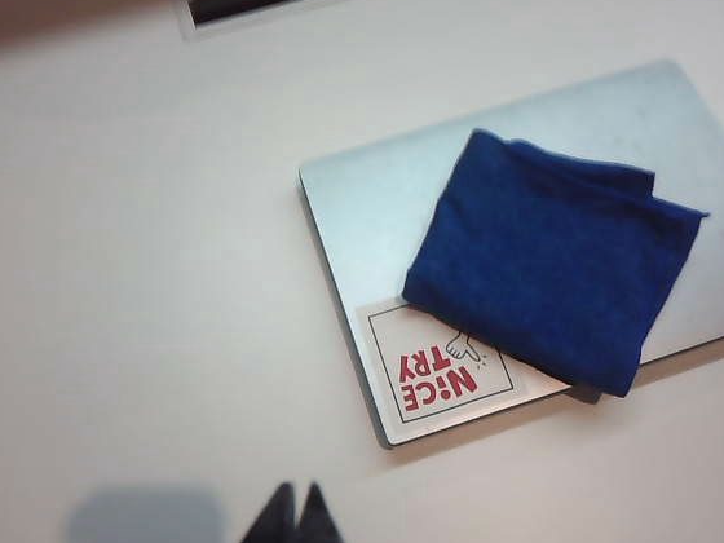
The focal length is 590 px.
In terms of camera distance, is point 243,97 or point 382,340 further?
point 243,97

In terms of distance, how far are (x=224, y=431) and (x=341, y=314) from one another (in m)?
0.114

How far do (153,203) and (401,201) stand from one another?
0.659ft

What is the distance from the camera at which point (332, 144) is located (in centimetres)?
49.1

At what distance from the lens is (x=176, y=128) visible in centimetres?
50.3

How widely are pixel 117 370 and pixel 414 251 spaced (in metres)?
0.229

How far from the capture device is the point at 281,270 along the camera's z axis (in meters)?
0.445

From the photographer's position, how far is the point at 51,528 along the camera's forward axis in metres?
0.376

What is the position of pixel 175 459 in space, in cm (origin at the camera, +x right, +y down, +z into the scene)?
(-12.4, 12.5, 39.1)

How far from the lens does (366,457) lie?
15.25 inches

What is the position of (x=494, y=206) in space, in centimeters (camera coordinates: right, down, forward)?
(9.3, -4.6, 41.1)

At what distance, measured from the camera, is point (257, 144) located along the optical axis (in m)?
0.494

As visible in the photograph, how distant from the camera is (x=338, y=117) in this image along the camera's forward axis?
1.647 ft

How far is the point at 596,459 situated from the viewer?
38.2cm

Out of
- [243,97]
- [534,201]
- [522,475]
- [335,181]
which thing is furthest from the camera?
[243,97]

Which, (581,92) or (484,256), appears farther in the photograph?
(581,92)

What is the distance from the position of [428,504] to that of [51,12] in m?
0.557

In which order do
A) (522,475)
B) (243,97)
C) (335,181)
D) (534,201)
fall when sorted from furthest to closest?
(243,97) > (335,181) > (534,201) > (522,475)

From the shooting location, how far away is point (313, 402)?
404 millimetres

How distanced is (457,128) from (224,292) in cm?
22.3

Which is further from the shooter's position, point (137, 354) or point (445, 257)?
point (137, 354)

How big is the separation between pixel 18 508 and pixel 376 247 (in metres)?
0.294

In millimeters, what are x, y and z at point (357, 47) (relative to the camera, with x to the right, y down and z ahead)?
(-4, -203, 533)
